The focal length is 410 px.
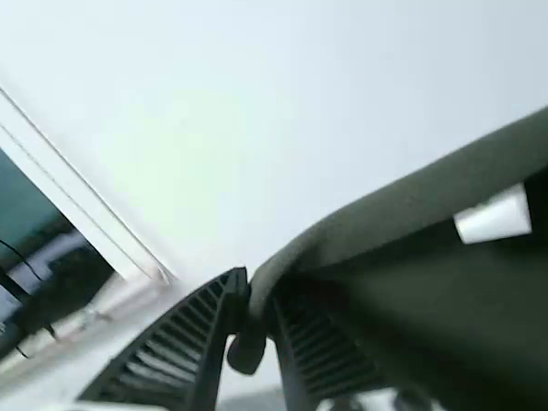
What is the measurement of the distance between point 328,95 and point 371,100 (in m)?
0.044

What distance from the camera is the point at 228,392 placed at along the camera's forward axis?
71.4 cm

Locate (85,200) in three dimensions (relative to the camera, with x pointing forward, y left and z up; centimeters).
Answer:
(47.6, 21.5, 0.5)

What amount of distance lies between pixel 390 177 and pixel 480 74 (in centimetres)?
13.2

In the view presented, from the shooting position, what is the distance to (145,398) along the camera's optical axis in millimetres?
80

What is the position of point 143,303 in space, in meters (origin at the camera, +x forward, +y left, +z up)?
(0.515, 0.161, -0.122)

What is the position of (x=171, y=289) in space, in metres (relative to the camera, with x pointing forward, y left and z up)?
(0.524, 0.129, -0.106)

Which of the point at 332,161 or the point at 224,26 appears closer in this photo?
the point at 224,26

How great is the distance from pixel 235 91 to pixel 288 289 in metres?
0.335

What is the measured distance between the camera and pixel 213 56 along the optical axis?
1.352 ft

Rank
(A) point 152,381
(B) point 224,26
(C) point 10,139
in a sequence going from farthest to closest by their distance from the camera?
(C) point 10,139
(B) point 224,26
(A) point 152,381

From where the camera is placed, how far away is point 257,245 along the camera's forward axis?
496mm

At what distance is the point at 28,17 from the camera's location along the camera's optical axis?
404 mm

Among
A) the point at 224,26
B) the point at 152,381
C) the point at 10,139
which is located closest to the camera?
the point at 152,381

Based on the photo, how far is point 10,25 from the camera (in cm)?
40.7

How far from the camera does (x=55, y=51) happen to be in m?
0.415

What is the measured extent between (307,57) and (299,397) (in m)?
0.374

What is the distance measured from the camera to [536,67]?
1.326 feet

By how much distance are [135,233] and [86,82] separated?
0.175 meters

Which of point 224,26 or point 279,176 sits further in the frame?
point 279,176

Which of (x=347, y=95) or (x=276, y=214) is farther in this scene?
(x=276, y=214)

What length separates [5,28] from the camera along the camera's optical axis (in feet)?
1.339

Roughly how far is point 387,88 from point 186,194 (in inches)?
9.63
